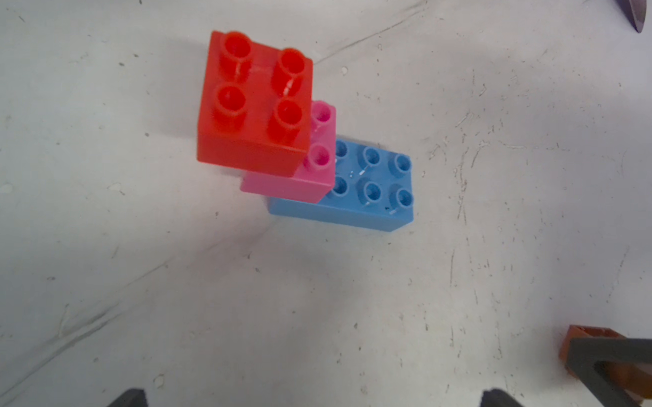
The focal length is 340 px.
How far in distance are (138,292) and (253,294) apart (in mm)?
43

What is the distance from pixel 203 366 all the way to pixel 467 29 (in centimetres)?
25.8

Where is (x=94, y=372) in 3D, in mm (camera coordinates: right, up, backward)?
(-79, -54, -110)

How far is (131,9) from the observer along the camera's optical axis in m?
0.155

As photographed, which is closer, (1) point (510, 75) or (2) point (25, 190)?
(2) point (25, 190)

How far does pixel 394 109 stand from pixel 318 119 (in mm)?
85

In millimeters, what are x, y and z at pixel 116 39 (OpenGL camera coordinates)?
(-92, 67, -148)

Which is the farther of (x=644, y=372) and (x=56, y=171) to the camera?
(x=644, y=372)

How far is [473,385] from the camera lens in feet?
0.532

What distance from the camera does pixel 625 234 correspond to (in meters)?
0.246

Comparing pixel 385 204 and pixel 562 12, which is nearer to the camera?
pixel 385 204

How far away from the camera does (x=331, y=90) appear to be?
18.4cm

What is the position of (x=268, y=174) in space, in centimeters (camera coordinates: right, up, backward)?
(-2.0, 0.9, -11.3)

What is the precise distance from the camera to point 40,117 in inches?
5.01

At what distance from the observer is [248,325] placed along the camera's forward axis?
132 millimetres

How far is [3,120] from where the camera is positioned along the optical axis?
0.122m

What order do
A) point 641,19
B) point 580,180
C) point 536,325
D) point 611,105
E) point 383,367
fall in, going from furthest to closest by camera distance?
point 641,19 > point 611,105 > point 580,180 > point 536,325 > point 383,367

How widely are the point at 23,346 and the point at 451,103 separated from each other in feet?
0.768

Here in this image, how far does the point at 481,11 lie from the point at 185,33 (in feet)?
0.709

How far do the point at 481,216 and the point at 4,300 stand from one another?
217 millimetres

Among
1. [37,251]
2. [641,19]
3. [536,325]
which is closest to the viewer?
[37,251]

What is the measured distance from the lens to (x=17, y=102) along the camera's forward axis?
0.126 metres

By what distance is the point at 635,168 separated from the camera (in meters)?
0.278
